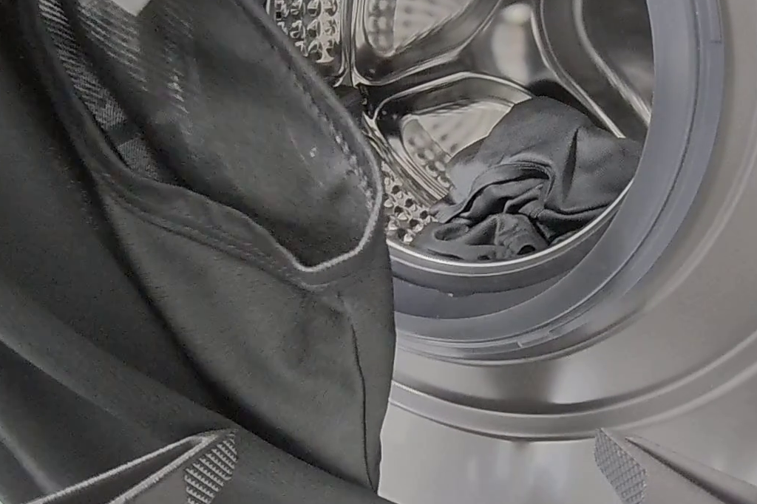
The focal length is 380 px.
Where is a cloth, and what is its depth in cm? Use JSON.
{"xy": [546, 172], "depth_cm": 28.0}
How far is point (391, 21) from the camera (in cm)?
46.7
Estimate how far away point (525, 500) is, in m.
0.27
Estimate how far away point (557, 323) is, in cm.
17.8
